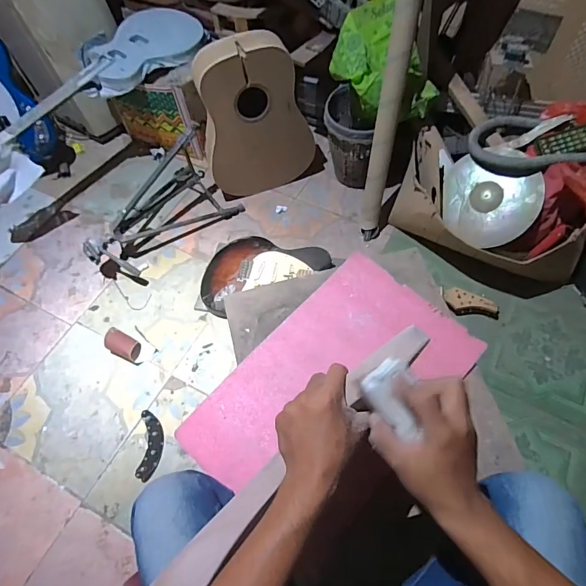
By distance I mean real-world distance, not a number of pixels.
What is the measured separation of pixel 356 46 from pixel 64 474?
145.6 cm

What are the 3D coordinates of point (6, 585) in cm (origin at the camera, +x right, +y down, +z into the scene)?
(-70.6, 72.5, 92.5)

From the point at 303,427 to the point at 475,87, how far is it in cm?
133.1

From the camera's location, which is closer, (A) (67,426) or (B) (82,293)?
(A) (67,426)

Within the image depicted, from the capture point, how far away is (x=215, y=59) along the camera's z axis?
113.8 cm

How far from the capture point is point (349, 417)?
0.415 metres

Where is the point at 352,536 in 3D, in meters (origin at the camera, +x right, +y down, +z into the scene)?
(0.133, 0.543, 0.806)

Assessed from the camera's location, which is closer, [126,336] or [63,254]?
[126,336]

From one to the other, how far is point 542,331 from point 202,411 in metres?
1.058

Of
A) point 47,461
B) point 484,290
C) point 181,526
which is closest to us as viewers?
point 181,526

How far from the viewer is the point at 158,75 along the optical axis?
1.406m

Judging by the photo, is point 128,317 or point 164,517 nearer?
point 164,517

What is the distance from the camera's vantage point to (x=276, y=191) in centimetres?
154.1

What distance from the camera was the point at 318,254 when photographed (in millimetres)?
1343

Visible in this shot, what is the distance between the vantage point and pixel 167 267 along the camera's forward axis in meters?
1.386

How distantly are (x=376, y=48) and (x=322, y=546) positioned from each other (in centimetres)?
136.2

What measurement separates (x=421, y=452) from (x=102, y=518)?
1.010 m

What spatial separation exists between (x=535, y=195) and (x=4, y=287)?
1723 mm

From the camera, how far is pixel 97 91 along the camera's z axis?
1362mm

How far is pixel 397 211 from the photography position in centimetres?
131.2

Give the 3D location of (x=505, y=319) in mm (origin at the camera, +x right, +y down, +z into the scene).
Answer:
(680, 88, 1192)

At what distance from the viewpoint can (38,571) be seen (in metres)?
0.935

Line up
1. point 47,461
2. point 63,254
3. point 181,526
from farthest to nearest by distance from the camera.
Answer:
point 63,254 → point 47,461 → point 181,526
